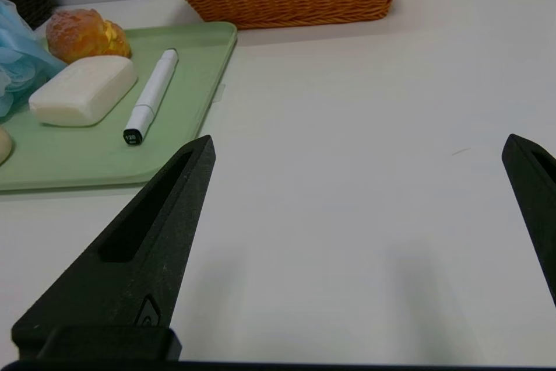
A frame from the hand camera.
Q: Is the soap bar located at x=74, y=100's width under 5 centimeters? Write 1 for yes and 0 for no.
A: 0
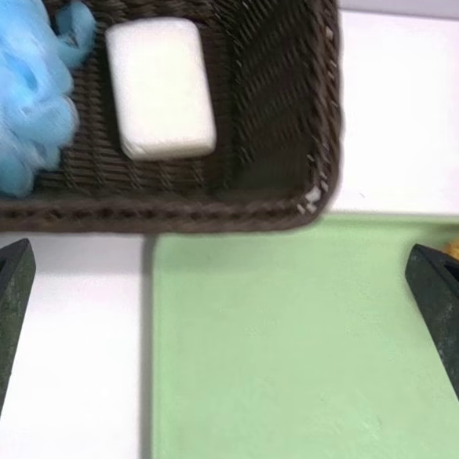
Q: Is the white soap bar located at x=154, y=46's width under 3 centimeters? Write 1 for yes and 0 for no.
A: 0
